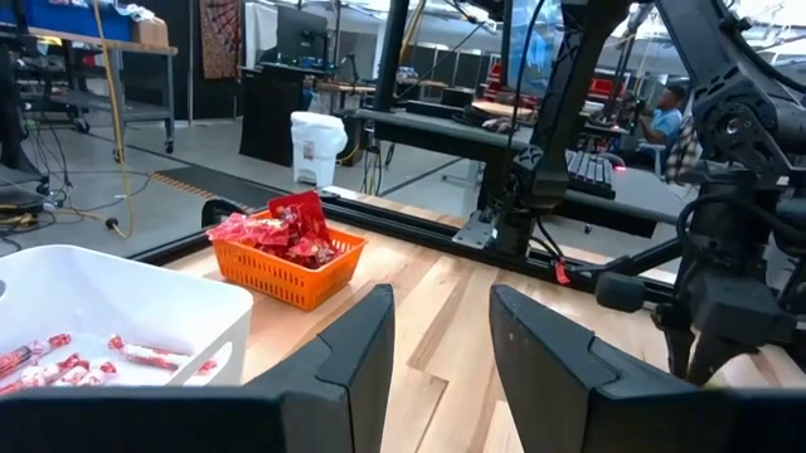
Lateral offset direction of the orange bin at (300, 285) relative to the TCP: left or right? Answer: left
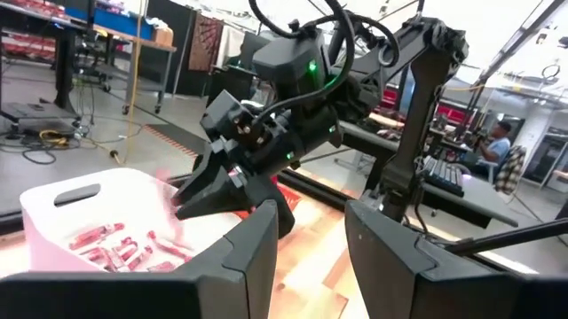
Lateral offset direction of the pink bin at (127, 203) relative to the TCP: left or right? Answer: left
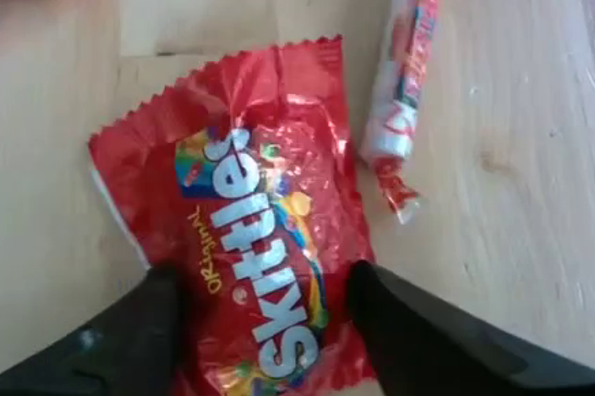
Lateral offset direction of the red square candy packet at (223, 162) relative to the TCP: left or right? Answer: left
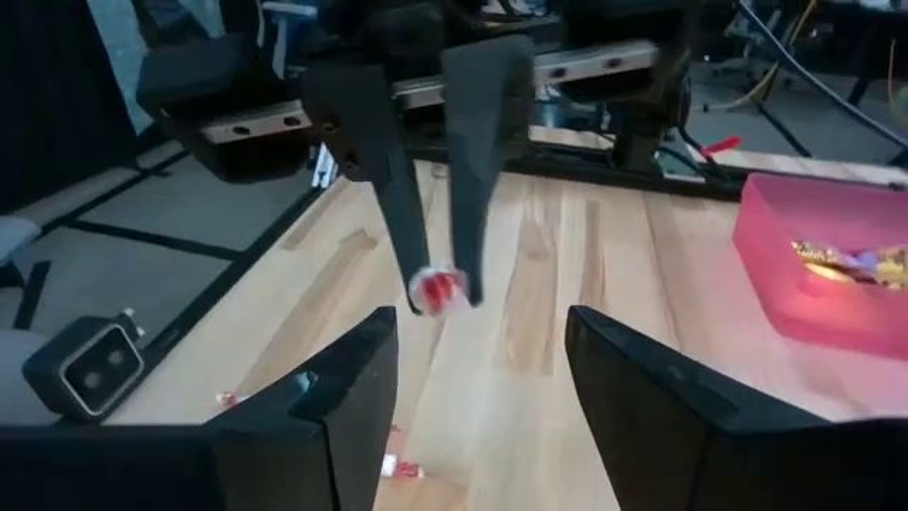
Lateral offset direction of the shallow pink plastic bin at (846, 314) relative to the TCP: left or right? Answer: right
